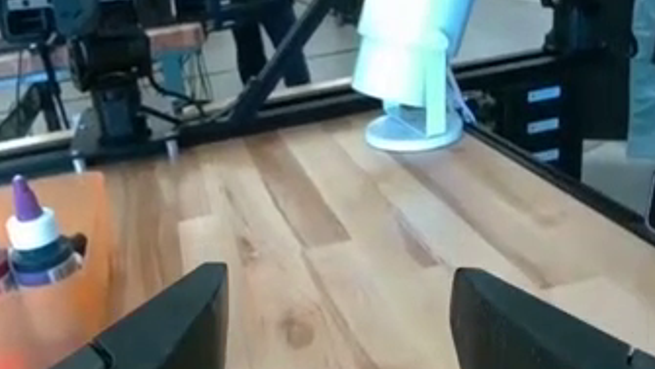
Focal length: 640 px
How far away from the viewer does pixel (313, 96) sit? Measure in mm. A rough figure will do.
roughly 820 millimetres
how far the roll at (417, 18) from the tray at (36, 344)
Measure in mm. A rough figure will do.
roughly 450 millimetres
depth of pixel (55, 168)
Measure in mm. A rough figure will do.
roughly 726 millimetres
